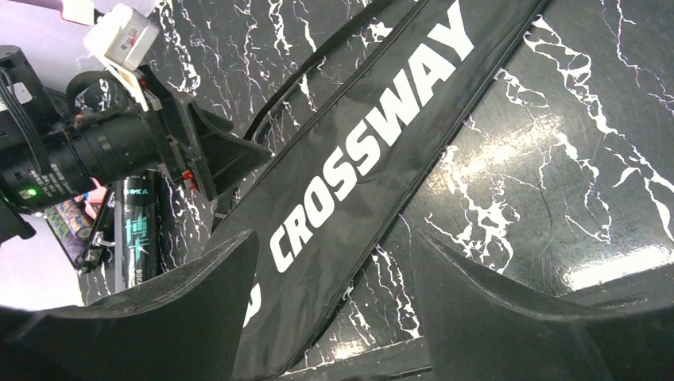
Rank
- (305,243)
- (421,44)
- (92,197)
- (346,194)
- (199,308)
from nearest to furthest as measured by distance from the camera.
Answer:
(199,308)
(421,44)
(346,194)
(305,243)
(92,197)

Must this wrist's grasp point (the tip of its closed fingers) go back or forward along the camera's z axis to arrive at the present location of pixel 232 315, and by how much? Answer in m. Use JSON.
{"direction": "back", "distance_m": 0.033}

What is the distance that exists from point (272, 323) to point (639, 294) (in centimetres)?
42.4

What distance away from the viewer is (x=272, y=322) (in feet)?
1.64

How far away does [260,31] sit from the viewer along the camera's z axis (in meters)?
0.52

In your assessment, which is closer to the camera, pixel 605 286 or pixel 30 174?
pixel 30 174

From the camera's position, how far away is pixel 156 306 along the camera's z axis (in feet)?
0.23

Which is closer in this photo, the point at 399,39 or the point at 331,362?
the point at 399,39

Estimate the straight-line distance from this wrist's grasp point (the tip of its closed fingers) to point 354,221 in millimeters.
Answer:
289

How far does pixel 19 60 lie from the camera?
0.756 ft

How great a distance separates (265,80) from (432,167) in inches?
11.28

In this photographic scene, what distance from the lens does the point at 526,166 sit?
1.127ft

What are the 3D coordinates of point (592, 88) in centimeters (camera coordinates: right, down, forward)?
(23.9, -9.9, 31.8)

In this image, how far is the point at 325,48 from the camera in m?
0.46

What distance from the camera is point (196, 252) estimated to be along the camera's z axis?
582mm

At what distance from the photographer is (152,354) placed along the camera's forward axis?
0.07 meters

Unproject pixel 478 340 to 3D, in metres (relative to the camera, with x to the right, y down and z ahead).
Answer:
(0.033, 0.035, 0.081)

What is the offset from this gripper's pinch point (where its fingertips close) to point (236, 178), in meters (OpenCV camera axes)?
(-0.100, -0.036, 0.196)

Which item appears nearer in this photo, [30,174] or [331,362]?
[30,174]

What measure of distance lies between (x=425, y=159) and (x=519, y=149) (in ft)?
0.31

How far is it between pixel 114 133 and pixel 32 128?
0.05m

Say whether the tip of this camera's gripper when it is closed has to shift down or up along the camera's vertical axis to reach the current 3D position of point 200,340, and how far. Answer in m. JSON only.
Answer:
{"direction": "down", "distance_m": 0.018}

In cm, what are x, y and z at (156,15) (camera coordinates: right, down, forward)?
(-34.8, -34.5, 65.5)

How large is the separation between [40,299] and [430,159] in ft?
2.94

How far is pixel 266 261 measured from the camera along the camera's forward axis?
50.6 centimetres

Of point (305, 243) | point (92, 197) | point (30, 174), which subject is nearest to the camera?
point (30, 174)

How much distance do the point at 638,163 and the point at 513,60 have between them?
149 millimetres
